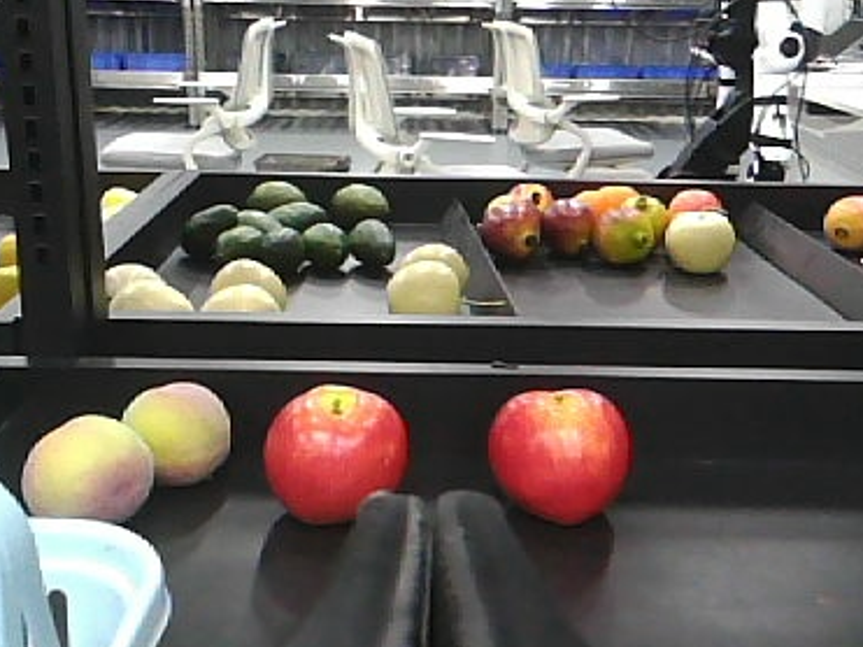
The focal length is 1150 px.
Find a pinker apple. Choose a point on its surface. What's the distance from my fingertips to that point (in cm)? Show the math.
Where the fingertips would meet: at (427, 578), depth ≈ 12.0 cm
Pinker apple: at (559, 443), depth ≈ 75.8 cm
Ahead = object depth − fingertip depth = 75.8 − 12.0 = 63.8 cm
Right of the fingertips ≈ 8.7 cm
Down from the fingertips ≈ 7.0 cm
Straight-line distance = √(ahead² + right² + down²) = √(63.8² + 8.7² + 7.0²) = 64.8 cm
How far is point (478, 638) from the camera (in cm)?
8.8
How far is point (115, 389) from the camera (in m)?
0.879
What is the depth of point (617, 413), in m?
0.798
